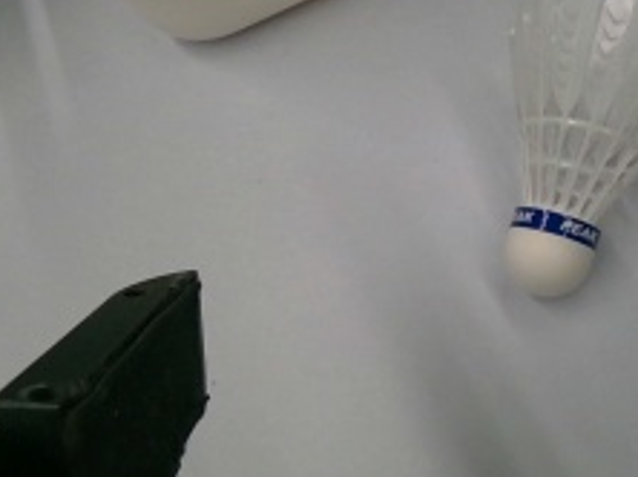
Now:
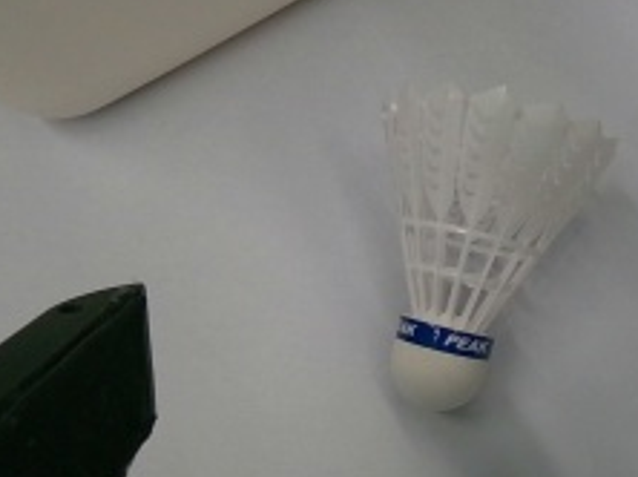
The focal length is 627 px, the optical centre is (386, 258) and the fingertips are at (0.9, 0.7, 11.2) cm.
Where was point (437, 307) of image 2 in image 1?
[553, 196]
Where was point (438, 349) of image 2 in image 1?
[554, 232]
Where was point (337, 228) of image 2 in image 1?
[449, 146]
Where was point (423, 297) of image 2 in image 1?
[540, 189]
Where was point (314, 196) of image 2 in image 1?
[428, 118]
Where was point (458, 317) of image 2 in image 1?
[573, 206]
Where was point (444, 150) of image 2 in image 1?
[574, 51]
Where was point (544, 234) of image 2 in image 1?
out of view
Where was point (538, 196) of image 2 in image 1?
out of view
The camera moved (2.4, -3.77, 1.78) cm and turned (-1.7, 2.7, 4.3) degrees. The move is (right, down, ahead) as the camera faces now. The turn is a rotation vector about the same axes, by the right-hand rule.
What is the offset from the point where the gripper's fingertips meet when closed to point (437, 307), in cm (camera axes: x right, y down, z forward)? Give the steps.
Same point in image 1: (553, 196)
Lens distortion: small
Without the rotation = (553, 196) rotated by (1.7, -2.7, -4.3) degrees = (517, 167)
Parallax in y = 167 - 307 = -140 px
Pixels from centre = 167 - 258 = -91 px
Depth = (focal length * move down - pixels from centre * move ahead) / parallax = (627 * (-3.77) - (-91) * 1.78) / (-140) = (-2363.79 - (-161.98)) / (-140) = -2201.81 / (-140) = 15.7 cm
Right of the camera = (x - centre x) * depth / focal length = (437 - 386) * 15.7 / 627 = 1.3 cm
Down from the camera = (y - centre y) * depth / focal length = (307 - 258) * 15.7 / 627 = 1.2 cm
Offset = (right, down, depth) - fingertips = (1.3, 1.2, 15.7) - (0.9, 0.7, 11.2) = (0.4, 0.5, 4.5) cm
Is that point where the fingertips would close? no
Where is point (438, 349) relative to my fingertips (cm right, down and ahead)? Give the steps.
Same point in image 1: (554, 232)
Lens distortion: small
Without the rotation = (554, 232) rotated by (1.7, -2.7, -4.3) degrees = (520, 202)
Parallax in y = 202 - 349 = -147 px
Pixels from centre = 202 - 258 = -56 px
Depth = (focal length * move down - pixels from centre * move ahead) / parallax = (627 * (-3.77) - (-56) * 1.78) / (-147) = (-2363.79 - (-99.68)) / (-147) = -2264.11 / (-147) = 15.4 cm
Right of the camera = (x - centre x) * depth / focal length = (438 - 386) * 15.4 / 627 = 1.3 cm
Down from the camera = (y - centre y) * depth / focal length = (349 - 258) * 15.4 / 627 = 2.2 cm
Offset = (right, down, depth) - fingertips = (1.3, 2.2, 15.4) - (0.9, 0.7, 11.2) = (0.4, 1.5, 4.2) cm
Is that point where the fingertips would close? no
